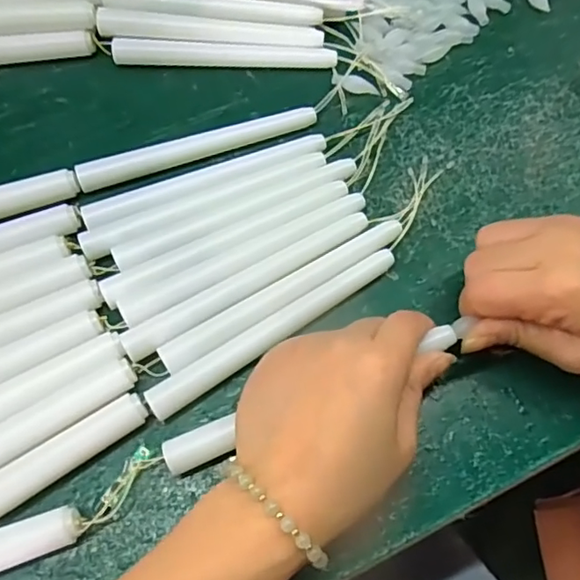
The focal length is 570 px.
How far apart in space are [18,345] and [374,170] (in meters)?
0.224

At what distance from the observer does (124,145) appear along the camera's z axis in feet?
1.186

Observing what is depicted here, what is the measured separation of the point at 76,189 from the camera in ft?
1.107

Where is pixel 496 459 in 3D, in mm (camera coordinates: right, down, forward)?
(101, 83, 278)

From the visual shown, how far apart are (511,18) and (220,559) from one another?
383 millimetres

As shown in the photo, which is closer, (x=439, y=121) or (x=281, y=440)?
(x=281, y=440)

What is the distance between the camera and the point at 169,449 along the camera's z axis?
0.892 feet

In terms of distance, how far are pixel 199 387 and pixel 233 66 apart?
221 mm

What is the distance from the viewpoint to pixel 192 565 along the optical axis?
0.220 metres

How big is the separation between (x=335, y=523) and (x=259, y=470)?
0.037 m

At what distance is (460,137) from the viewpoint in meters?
0.357

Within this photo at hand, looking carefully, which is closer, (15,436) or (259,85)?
(15,436)

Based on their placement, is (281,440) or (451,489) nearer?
(281,440)

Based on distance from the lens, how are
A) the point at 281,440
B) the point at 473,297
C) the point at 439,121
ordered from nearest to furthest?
the point at 281,440 → the point at 473,297 → the point at 439,121

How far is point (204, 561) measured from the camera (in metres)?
0.220

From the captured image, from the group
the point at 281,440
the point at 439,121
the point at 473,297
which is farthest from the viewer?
the point at 439,121

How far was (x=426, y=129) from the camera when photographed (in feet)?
1.181

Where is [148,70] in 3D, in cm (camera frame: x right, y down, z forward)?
(-9.6, -14.8, 38.4)

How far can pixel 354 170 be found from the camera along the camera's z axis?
33.8cm

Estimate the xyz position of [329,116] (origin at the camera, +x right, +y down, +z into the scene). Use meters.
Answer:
(0.025, -0.111, 0.364)

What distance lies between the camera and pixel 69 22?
0.374 meters

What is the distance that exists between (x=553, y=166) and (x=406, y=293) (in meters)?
0.126

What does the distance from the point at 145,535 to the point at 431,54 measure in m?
0.335
